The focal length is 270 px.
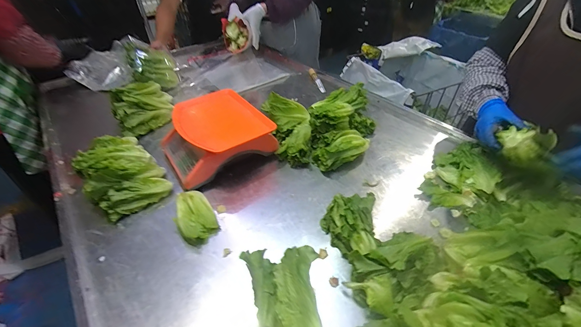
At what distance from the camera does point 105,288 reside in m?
0.54

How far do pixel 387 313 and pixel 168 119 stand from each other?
35.96 inches

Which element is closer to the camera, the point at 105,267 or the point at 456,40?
the point at 105,267

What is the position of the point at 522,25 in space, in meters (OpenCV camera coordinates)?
(0.611, -0.363, 0.700)

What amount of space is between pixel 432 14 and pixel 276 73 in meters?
1.75

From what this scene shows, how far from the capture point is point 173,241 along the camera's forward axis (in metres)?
0.61

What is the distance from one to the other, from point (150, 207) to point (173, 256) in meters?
0.17

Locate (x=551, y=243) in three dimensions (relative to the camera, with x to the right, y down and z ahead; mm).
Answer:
(424, 130, 433)

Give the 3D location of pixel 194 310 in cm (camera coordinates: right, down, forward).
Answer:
(-18.5, 28.4, 51.3)

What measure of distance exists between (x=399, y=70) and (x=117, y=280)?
2141 millimetres

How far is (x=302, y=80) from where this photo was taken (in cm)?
130.0

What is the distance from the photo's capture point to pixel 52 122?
1.11 m

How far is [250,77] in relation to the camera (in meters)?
1.32

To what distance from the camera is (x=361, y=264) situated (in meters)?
0.51

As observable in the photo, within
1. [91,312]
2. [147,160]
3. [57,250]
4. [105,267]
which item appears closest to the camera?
[91,312]

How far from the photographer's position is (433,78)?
1854 mm

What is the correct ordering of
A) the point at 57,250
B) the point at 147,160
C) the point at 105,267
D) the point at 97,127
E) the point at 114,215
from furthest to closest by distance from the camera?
the point at 57,250
the point at 97,127
the point at 147,160
the point at 114,215
the point at 105,267

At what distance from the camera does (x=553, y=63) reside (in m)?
0.66

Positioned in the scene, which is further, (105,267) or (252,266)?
(105,267)

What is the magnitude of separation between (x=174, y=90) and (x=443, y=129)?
114.0 centimetres

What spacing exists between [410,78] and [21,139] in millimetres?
2252

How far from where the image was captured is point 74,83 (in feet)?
4.08

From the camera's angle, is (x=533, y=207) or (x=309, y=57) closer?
(x=533, y=207)
